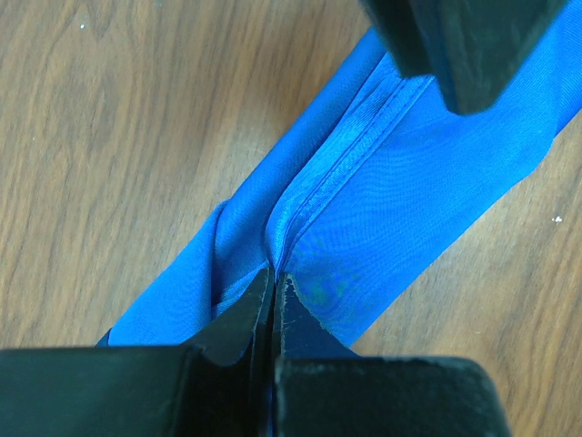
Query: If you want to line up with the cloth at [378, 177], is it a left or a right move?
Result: Right
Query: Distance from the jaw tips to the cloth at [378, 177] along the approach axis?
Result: 27 mm
